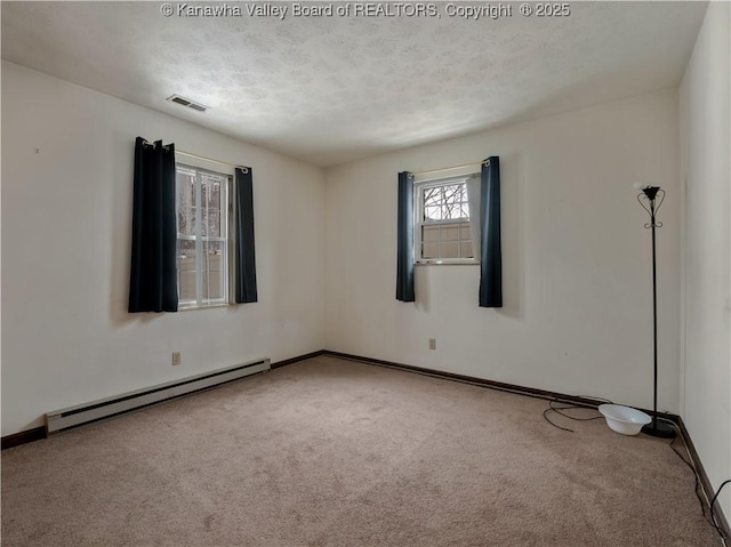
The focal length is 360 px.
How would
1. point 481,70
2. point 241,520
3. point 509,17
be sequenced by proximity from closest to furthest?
point 241,520, point 509,17, point 481,70

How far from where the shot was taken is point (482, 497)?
1.86m

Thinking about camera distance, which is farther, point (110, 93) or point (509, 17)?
point (110, 93)

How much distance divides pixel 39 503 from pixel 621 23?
159 inches

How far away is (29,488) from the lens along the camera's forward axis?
1.95m

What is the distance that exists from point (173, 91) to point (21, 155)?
3.65 feet

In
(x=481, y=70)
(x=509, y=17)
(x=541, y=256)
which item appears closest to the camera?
(x=509, y=17)

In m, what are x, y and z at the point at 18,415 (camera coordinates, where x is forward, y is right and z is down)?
(2.46, -2.36, 0.97)

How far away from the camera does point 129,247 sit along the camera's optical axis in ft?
10.0

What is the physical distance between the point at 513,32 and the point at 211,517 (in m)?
3.08

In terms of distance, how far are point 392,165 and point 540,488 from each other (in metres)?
3.54

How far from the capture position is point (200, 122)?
3.48 m

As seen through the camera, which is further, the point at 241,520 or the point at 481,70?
the point at 481,70

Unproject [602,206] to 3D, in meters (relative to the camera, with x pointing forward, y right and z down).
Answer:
(3.05, 2.01, -0.57)

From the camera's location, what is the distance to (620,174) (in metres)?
2.98

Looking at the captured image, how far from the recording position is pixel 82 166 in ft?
9.12

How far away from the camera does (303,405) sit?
3.13 m

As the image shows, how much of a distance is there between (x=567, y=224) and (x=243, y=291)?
3236mm

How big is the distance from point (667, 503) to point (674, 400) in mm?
1314

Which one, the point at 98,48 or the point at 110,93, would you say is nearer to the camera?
the point at 98,48

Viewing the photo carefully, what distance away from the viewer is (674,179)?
278 centimetres

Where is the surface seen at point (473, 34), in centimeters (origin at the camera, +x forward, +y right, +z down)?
(217, 65, -143)

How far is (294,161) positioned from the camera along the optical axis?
181 inches
